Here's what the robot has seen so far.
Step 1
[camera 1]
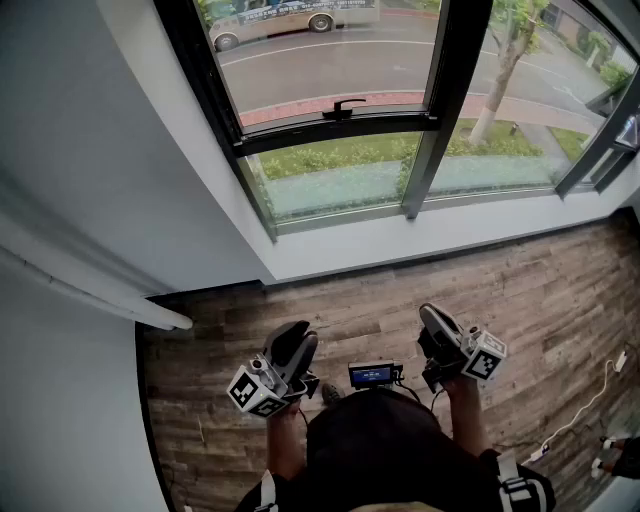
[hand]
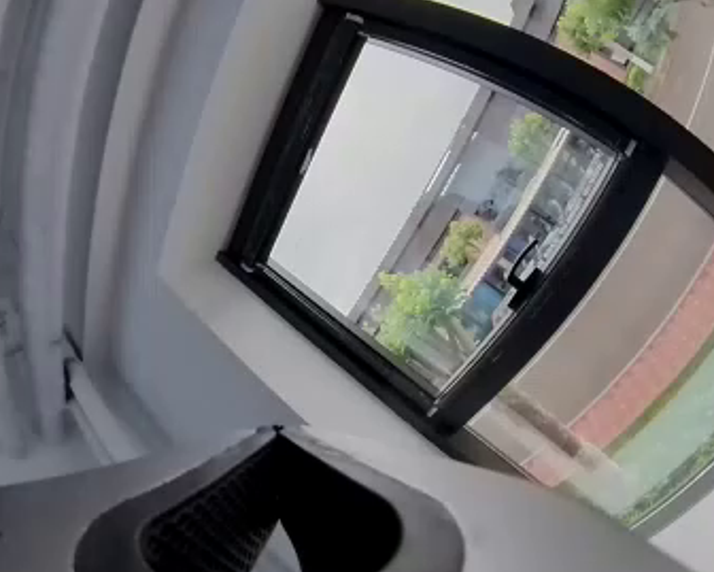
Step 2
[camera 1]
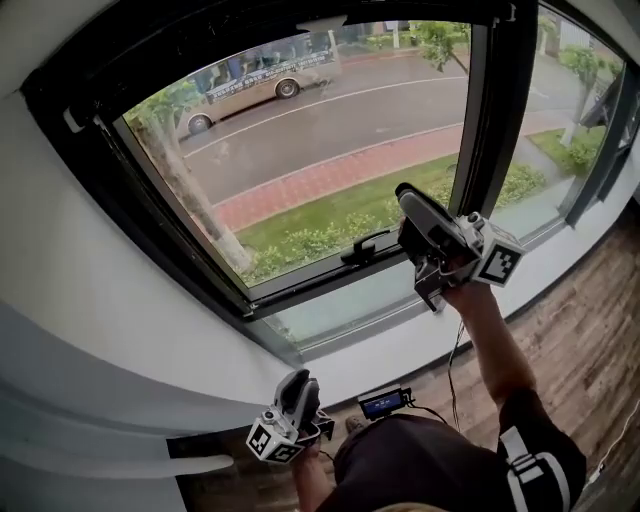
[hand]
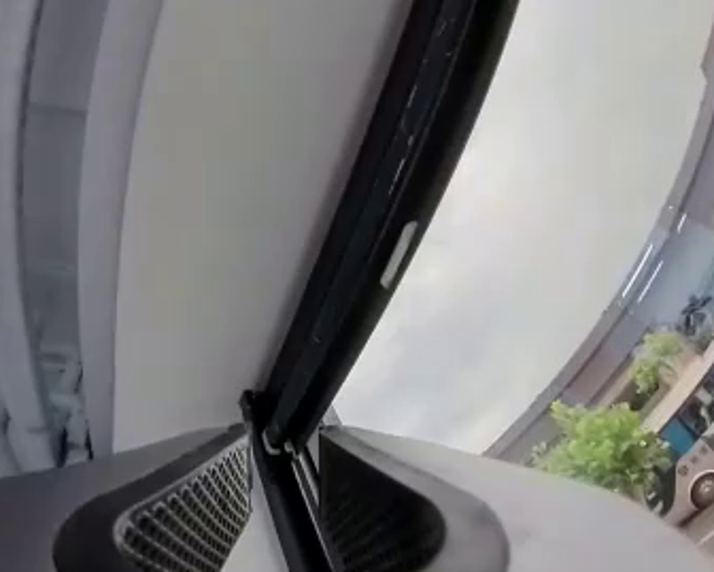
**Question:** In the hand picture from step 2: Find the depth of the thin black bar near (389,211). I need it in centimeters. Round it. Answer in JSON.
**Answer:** {"estimate_cm": 33}

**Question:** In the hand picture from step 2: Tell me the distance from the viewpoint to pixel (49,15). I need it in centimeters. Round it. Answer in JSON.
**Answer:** {"estimate_cm": 24}

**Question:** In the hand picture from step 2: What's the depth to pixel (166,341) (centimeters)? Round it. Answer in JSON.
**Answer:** {"estimate_cm": 41}

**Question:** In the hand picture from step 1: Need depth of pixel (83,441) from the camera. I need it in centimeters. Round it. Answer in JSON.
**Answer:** {"estimate_cm": 109}

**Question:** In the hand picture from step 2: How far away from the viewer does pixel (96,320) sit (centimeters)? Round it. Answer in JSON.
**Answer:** {"estimate_cm": 34}

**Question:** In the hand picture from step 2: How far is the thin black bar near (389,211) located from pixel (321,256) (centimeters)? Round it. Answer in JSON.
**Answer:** {"estimate_cm": 15}

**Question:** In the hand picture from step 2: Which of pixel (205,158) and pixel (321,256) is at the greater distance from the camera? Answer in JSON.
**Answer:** {"estimate": "pixel (321,256)"}

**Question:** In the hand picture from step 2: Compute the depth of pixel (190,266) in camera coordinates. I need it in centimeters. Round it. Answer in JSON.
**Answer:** {"estimate_cm": 37}

